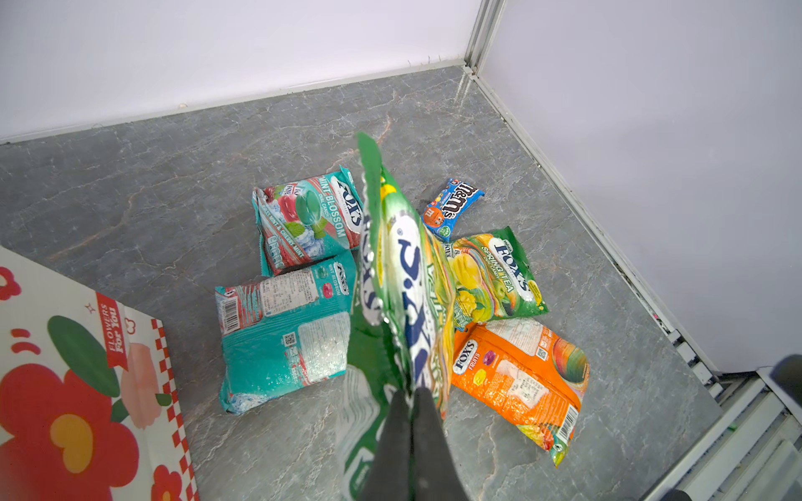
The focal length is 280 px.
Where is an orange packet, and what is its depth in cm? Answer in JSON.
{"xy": [519, 368], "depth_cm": 32.1}
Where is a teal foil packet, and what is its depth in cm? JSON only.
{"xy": [285, 317], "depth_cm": 30.9}
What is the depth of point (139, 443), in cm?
21.6
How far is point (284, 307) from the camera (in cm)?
31.3
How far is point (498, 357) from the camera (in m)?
0.327
